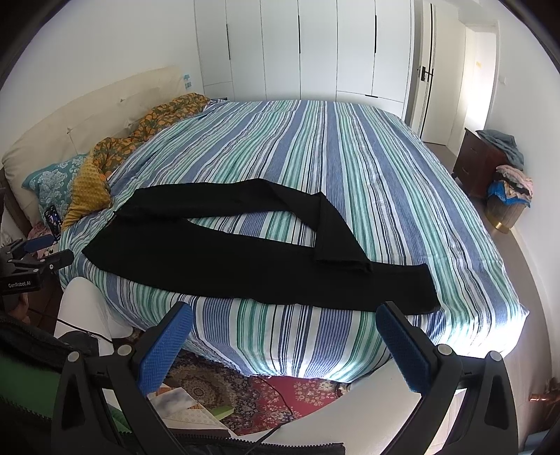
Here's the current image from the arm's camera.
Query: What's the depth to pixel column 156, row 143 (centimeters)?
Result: About 92.0 centimeters
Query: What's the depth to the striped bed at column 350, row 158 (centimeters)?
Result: About 78.2 centimeters
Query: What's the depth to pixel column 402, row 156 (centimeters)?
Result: About 81.6 centimeters
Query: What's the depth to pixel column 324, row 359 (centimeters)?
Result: About 35.0 centimeters
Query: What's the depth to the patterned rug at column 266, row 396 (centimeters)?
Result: About 61.3 centimeters
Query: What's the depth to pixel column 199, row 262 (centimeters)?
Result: About 45.4 centimeters
